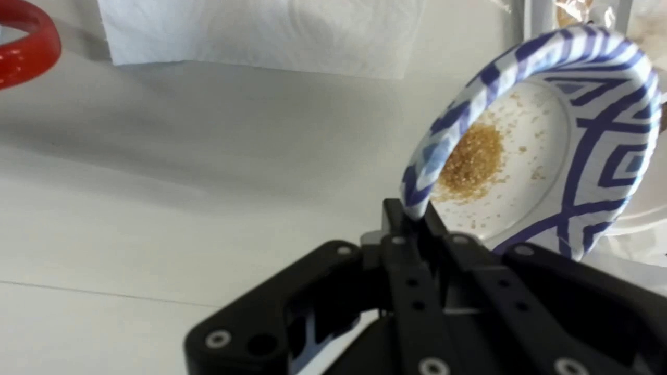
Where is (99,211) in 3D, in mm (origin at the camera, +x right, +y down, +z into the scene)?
(-198, 19, 321)

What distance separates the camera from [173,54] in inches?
9.28

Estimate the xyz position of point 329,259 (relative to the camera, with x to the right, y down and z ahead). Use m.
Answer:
(-0.002, 0.021, 0.116)

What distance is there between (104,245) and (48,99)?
0.15 m

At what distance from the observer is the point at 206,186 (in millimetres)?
314

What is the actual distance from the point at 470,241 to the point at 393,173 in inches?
7.99

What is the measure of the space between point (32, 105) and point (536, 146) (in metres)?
0.31

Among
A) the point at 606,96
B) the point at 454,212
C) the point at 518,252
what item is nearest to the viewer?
the point at 518,252

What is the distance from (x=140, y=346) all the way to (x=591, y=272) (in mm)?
504

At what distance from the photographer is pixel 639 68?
15.1 centimetres

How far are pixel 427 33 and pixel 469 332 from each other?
20.8 centimetres

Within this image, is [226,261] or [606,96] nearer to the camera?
[606,96]

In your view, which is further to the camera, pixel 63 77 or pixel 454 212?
pixel 63 77

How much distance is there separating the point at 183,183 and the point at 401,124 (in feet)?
0.59

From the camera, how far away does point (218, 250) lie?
14.67 inches

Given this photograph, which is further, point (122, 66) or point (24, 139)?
point (24, 139)

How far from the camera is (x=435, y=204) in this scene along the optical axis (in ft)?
0.69

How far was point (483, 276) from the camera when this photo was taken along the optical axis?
10.1 cm

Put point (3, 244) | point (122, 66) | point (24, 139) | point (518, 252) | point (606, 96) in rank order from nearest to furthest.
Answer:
point (518, 252) → point (606, 96) → point (122, 66) → point (24, 139) → point (3, 244)

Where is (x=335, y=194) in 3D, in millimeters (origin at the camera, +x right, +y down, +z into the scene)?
(-1, 5, 338)

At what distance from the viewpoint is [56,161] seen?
0.923 ft

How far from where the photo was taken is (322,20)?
0.23m

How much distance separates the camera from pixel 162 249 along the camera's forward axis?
36.2 centimetres
